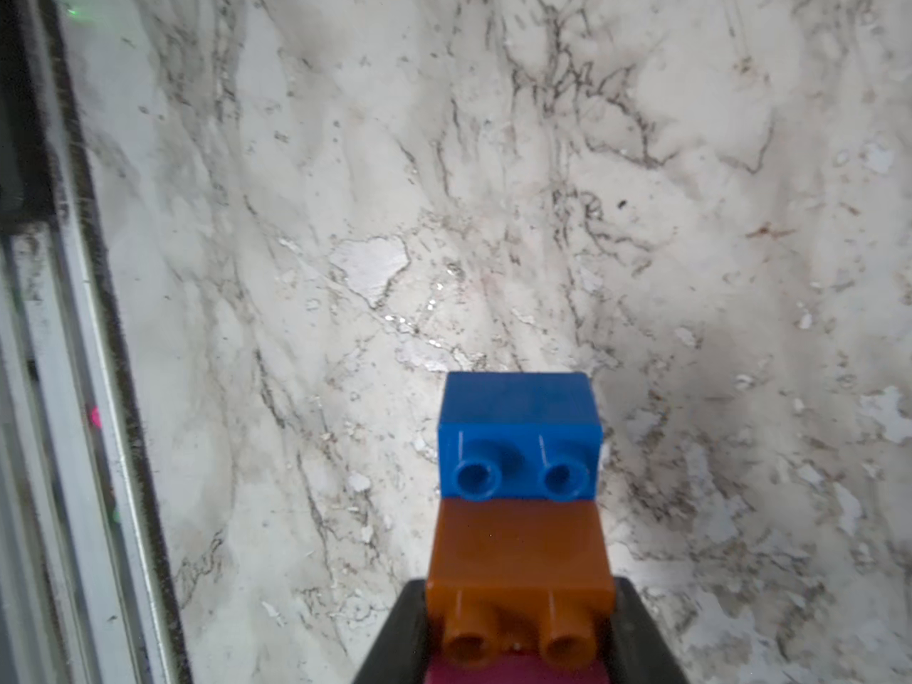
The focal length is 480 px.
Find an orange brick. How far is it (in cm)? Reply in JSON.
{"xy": [518, 579], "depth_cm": 7.6}
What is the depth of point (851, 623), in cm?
14.1
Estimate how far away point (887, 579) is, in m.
0.138
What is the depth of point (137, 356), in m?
0.204
